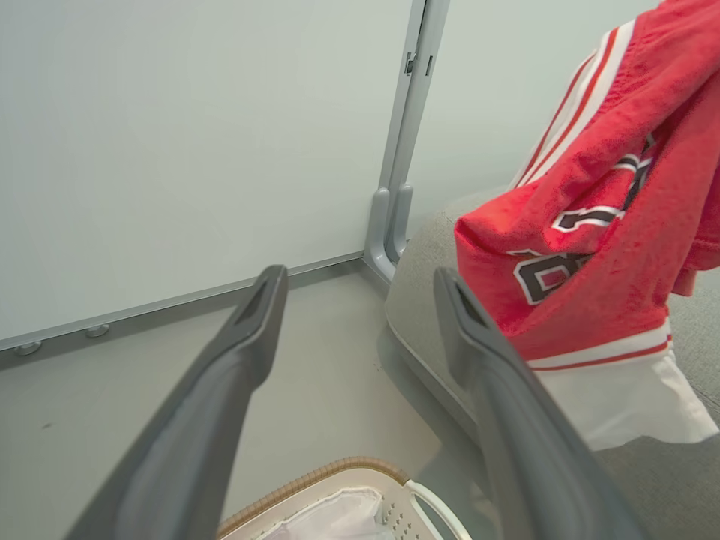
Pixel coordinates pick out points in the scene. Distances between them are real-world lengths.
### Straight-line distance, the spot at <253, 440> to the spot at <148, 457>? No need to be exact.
about 567 millimeters

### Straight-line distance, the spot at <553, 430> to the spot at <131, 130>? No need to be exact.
about 591 millimeters

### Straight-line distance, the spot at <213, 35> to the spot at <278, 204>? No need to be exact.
about 279 millimeters

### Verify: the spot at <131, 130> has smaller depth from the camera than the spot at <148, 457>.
no

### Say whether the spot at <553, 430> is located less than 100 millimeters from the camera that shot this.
yes

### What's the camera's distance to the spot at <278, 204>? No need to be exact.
about 684 millimeters

